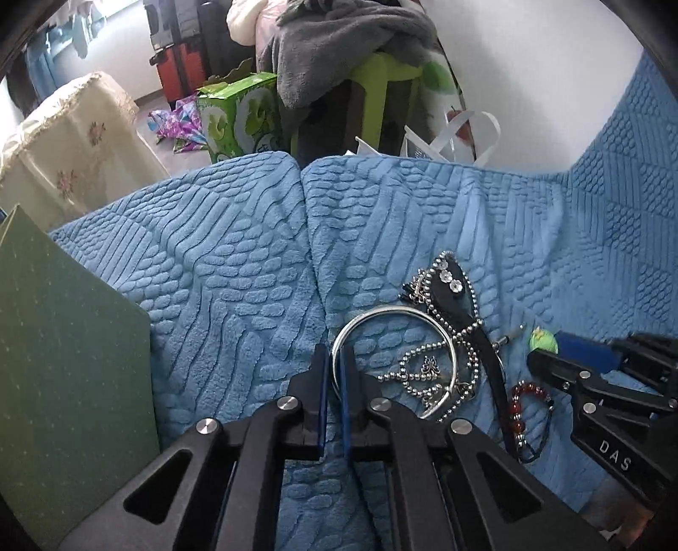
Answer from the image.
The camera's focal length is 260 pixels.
1. Could you tell me how far apart the point at (209, 113) and the point at (317, 231) really are? Tell me briefly.
About 542 millimeters.
2. is the point at (128, 265) nearer to camera compared to the point at (206, 182)
yes
3. The point at (209, 113) is how far from the camera? Tell me briefly.
About 452 millimeters from the camera.
